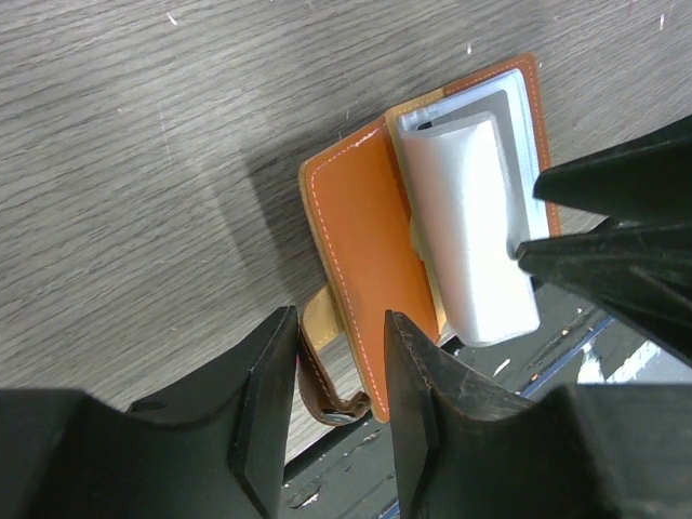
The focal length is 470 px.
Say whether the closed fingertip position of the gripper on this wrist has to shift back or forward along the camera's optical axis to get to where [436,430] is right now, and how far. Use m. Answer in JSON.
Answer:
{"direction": "back", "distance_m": 0.086}

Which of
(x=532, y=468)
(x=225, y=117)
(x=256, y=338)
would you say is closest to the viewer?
(x=532, y=468)

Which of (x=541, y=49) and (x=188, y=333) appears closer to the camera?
(x=188, y=333)

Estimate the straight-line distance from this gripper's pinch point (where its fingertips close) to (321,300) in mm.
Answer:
8

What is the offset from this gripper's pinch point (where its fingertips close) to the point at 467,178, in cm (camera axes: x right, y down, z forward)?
(4.5, -4.6, 1.1)

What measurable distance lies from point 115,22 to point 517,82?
0.544 feet

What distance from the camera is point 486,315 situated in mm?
185

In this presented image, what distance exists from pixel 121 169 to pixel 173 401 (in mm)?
100

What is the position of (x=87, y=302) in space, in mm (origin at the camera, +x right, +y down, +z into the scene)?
(-84, 14, 150)

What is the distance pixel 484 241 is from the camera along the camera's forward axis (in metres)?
0.171

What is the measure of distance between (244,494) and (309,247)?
0.123 metres

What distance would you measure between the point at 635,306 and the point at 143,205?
17.1cm

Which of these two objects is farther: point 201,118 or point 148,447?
point 201,118

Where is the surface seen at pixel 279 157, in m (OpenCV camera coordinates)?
(-0.025, -0.038, 0.173)

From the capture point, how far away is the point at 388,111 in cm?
18.8

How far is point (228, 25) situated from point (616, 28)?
221mm

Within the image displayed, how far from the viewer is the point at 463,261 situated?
0.574 ft

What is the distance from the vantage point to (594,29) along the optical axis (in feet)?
0.811

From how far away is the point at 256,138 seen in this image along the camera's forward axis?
6.58 inches

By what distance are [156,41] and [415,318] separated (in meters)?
0.133

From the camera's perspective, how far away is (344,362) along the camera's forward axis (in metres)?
0.207

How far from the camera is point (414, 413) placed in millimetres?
78

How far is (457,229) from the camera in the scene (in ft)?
0.554

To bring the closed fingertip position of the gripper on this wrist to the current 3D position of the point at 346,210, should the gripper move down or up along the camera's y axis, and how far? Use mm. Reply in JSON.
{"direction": "up", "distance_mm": 35}

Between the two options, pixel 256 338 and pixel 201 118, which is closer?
pixel 256 338

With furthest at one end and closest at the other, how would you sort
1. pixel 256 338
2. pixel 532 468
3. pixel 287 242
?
pixel 287 242
pixel 256 338
pixel 532 468

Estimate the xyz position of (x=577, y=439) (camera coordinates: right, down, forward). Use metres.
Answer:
(0.016, 0.013, 0.032)
